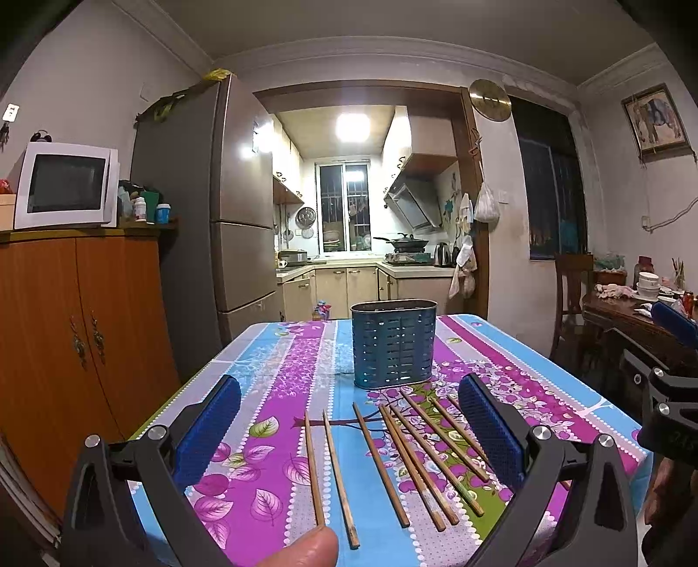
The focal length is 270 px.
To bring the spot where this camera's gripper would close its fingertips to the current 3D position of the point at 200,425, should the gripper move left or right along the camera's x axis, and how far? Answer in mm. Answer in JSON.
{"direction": "left", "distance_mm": 51}

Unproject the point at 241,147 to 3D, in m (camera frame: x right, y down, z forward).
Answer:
(-0.473, -0.664, 0.993)

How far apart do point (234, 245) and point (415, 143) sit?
1493mm

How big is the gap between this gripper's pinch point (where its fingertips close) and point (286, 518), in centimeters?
20.0

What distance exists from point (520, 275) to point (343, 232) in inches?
105.86

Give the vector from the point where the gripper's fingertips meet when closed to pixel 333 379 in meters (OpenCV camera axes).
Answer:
(-0.026, 0.121, 0.361)

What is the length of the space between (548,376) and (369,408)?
359 mm

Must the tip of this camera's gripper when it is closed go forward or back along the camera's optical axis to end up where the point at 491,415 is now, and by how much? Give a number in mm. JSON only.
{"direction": "back", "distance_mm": 50}

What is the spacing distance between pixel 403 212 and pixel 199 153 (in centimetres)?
245.0

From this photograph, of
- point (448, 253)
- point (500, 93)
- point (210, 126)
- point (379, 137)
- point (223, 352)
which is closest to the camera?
point (223, 352)

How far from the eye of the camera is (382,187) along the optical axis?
349.1 cm

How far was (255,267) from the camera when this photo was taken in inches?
47.31

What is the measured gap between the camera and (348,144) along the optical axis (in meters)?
3.030

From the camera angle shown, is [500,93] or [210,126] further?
[500,93]

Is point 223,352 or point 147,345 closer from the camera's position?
point 223,352

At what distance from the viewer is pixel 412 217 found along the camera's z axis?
278.5 cm

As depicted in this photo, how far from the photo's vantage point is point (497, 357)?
1.712 ft

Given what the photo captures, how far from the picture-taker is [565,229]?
1598mm

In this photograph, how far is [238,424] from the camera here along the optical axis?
0.346 metres

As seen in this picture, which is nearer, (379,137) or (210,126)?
(210,126)

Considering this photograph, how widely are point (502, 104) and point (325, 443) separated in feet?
7.221

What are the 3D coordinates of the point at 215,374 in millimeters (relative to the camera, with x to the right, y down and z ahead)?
(-281, 164, 505)

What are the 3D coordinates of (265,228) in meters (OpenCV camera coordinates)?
(-0.424, -0.353, 1.305)

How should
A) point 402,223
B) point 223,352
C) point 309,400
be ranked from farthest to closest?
1. point 402,223
2. point 223,352
3. point 309,400

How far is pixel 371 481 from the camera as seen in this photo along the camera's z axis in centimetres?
24.4

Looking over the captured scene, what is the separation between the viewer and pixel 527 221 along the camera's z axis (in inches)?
59.19

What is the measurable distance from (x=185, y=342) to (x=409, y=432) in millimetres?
1025
